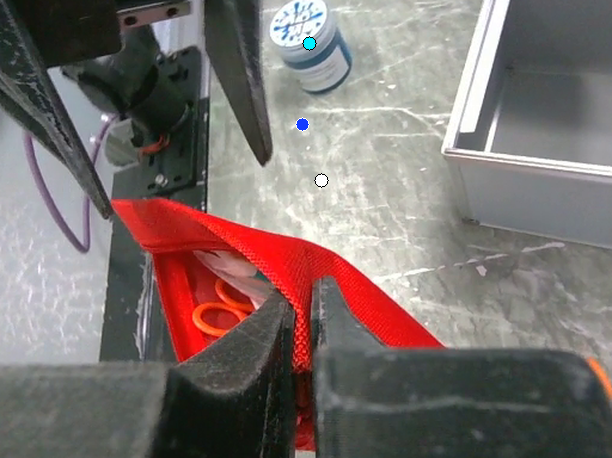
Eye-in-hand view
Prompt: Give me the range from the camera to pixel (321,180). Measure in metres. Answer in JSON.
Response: {"estimate_m": 0.453}

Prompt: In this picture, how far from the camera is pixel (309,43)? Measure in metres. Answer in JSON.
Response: {"estimate_m": 0.435}

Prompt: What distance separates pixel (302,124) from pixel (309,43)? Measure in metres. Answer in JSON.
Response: {"estimate_m": 0.084}

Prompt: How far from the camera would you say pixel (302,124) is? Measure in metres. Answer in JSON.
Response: {"estimate_m": 0.487}

